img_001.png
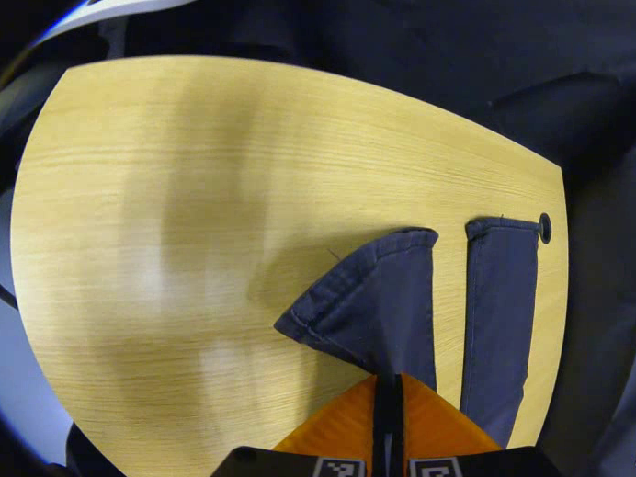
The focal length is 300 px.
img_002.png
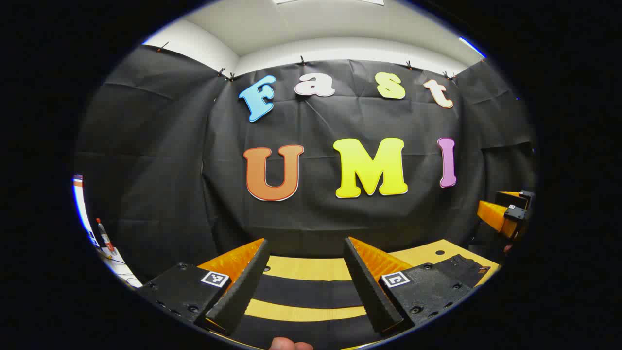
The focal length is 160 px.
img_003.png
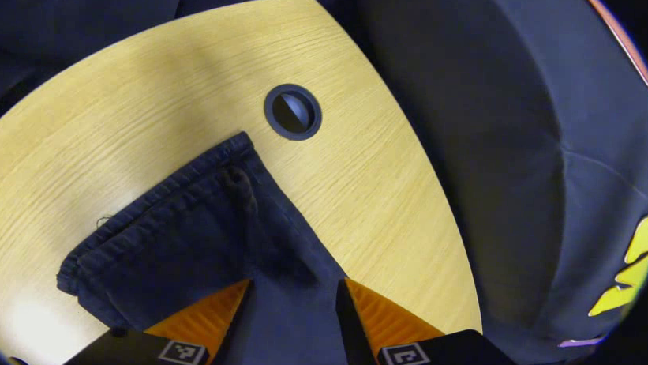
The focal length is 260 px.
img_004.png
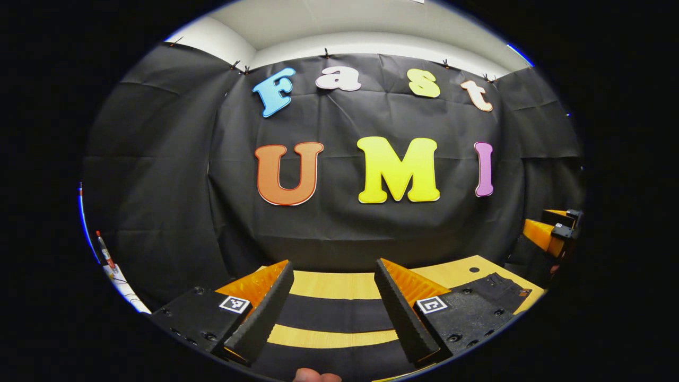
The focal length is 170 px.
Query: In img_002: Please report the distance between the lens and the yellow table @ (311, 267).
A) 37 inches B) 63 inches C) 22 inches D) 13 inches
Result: C
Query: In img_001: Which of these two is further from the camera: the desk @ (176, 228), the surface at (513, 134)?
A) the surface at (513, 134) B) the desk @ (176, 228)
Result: A
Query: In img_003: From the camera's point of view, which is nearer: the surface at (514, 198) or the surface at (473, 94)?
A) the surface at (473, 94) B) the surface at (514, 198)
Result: A
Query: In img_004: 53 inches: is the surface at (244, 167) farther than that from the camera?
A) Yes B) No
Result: B
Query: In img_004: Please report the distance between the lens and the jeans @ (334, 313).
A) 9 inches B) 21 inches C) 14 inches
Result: C
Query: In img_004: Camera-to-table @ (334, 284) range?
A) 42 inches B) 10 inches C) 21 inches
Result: C
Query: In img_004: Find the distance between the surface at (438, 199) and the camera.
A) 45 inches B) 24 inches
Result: B
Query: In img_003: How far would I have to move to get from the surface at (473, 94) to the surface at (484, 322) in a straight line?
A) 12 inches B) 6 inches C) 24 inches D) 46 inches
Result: C
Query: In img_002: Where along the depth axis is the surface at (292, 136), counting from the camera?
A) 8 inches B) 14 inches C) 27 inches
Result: C
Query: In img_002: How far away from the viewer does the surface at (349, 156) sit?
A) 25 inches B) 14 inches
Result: A
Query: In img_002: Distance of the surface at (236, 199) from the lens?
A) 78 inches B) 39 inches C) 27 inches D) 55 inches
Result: C
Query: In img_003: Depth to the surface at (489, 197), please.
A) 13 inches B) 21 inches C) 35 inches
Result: A
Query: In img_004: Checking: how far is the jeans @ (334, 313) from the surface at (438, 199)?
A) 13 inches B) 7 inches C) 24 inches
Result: C
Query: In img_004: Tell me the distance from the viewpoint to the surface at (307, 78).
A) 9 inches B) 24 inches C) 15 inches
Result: B
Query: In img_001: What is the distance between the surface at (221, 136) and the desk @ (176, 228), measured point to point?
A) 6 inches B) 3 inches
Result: B
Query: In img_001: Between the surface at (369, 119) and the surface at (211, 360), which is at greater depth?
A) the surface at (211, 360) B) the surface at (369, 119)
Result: B
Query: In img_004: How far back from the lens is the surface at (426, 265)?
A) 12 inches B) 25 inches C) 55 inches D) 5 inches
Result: B
